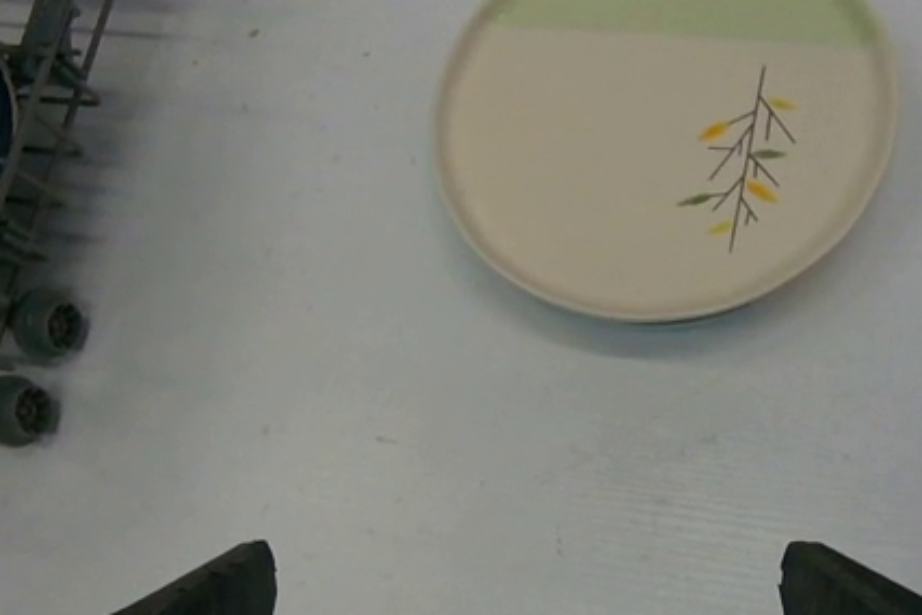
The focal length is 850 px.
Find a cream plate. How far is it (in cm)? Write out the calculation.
Position in the image: (665, 113)
Edges: (436, 121), (897, 121)
Apparent size = 897 - 436 = 461 px
True size: about 21.0 cm
Depth = focal length * true size / apparent size = 850 * 21.0 / 461 = 38.7 cm
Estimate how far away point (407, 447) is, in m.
0.400
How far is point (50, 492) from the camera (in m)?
0.425
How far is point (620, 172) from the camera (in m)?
0.401
